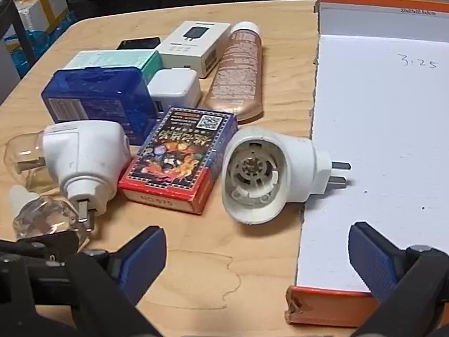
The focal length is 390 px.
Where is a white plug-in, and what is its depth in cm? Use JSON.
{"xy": [271, 181], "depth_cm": 23.0}
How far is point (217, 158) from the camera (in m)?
0.271
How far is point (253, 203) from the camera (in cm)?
23.1
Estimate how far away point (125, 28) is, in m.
0.494
